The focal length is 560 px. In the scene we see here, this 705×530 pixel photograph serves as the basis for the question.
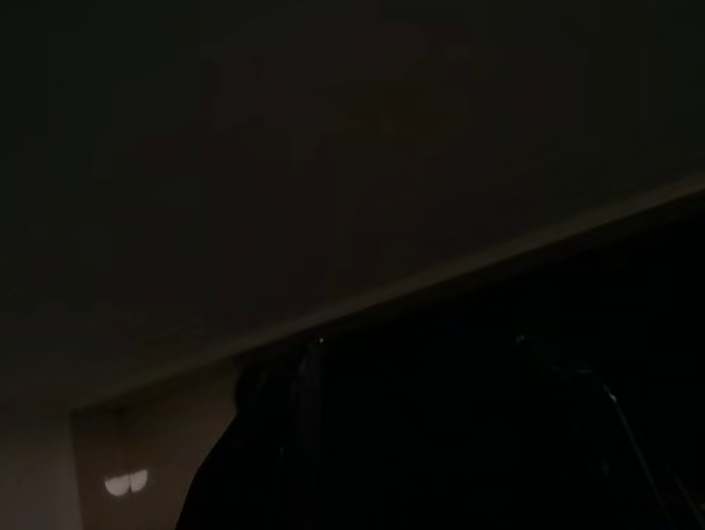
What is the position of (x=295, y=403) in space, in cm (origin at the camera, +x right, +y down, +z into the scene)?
(-0.8, 2.0, 8.1)

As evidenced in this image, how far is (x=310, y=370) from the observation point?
90 millimetres

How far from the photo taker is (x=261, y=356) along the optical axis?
2.153 ft

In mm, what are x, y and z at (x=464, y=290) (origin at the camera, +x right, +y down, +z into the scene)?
(124, 29, 615)

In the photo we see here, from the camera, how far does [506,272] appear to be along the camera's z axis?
0.58 metres

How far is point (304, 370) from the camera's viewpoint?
3.49 inches

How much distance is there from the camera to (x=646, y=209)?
0.50m

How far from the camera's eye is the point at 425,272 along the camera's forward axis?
54.4 cm

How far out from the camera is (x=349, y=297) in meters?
0.56

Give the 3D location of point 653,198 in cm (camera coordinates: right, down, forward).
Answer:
(26.7, -5.9, 48.6)

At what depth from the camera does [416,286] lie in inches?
22.43

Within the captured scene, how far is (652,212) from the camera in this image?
51.0 centimetres
